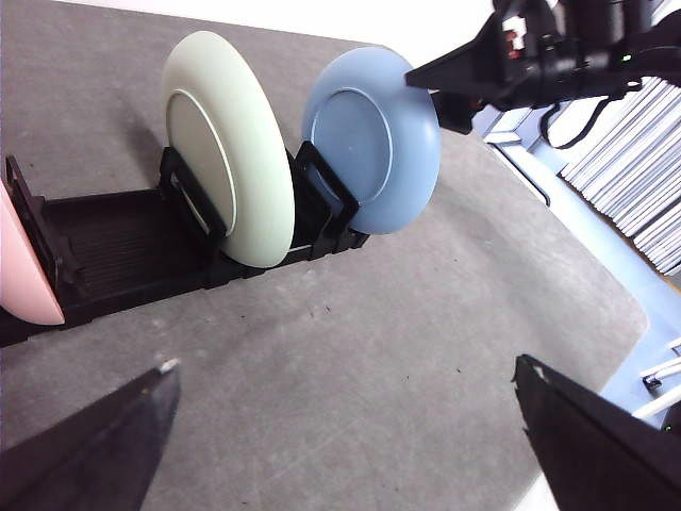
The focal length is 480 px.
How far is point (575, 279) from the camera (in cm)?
82.4
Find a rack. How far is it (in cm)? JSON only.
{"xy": [114, 252], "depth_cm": 42.8}
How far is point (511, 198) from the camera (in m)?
0.914
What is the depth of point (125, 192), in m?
0.460
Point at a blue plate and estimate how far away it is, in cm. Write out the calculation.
Pixel: (372, 125)
Opposite edges: (336, 59), (418, 214)
Size in the image = sqrt((418 - 336)^2 + (214 - 59)^2) = 175 px
Actual size: about 18.7 cm
Depth = focal length * actual size / size in the image = 480 * 18.7 / 175 = 51.3 cm
